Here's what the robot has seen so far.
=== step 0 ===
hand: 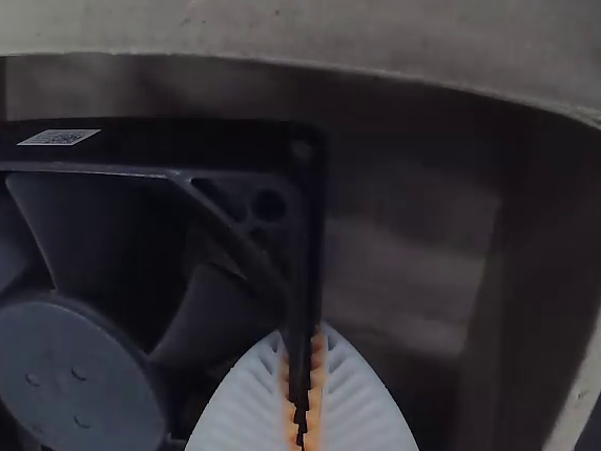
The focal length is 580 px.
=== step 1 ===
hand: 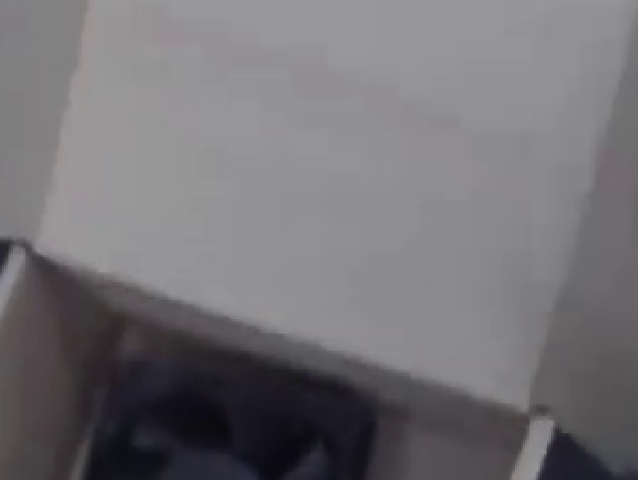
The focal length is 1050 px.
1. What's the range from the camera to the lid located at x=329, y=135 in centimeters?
about 28.3 cm
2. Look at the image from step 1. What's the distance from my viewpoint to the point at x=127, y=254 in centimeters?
about 30.8 cm
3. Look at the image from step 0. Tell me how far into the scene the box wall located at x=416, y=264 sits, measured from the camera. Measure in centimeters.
about 16.3 cm
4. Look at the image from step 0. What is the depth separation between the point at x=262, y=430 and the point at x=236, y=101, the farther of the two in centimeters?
about 5.0 cm
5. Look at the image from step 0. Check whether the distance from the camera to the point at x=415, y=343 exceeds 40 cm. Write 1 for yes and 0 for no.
0
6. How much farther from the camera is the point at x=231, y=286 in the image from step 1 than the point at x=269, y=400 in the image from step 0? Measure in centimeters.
18.1 cm
